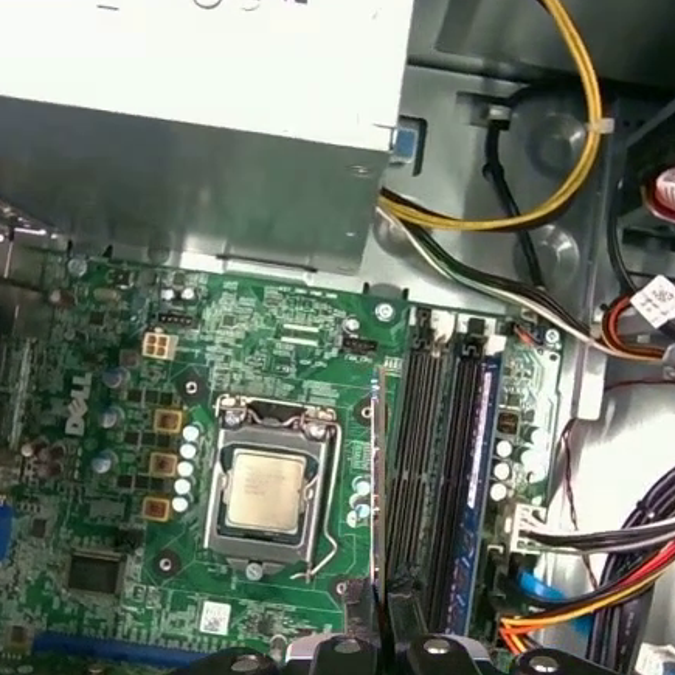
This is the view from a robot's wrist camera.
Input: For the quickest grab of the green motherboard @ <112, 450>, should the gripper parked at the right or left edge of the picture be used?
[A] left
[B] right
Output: A
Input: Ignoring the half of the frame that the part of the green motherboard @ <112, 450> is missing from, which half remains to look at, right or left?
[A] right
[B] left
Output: B
